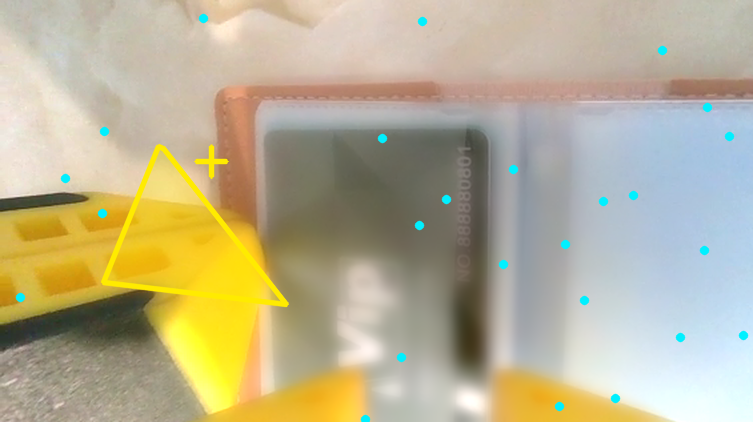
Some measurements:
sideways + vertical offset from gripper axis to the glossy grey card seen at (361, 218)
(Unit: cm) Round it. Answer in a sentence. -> The alignment correction needed for the glossy grey card seen at (361, 218) in the gripper frame is 1 centimetre left and 2 centimetres up.
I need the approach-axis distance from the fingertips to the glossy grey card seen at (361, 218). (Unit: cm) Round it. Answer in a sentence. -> To be level with the glossy grey card seen at (361, 218), the gripper must still advance 3 centimetres.
